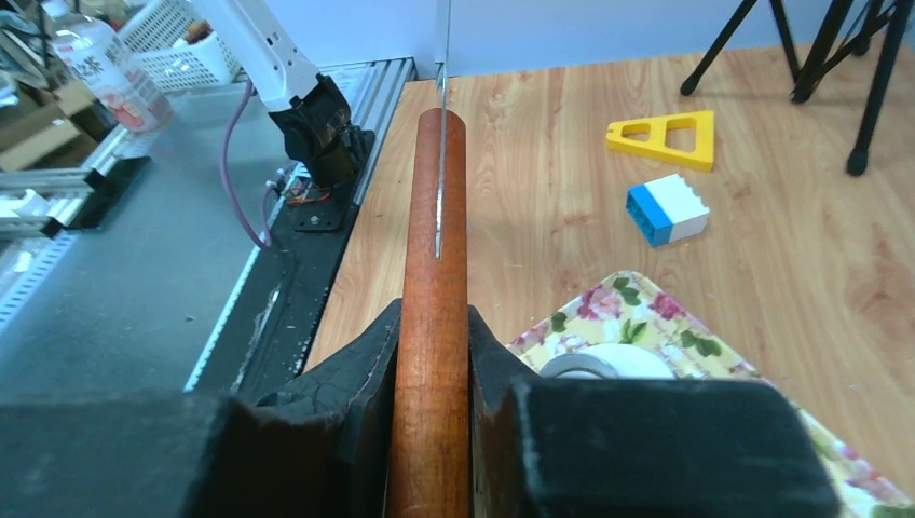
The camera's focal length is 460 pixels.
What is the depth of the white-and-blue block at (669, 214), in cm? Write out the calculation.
Physical size ≈ 6.9 cm
Edges: (657, 179), (678, 238)
Apparent size = √((678 - 657)² + (238 - 179)²) = 63 px
Distance = focal length · physical size / apparent size = 460 · 6.9 / 63 = 50.4 cm
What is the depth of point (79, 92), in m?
2.530
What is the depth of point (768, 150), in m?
0.543
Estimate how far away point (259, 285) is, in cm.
57.6
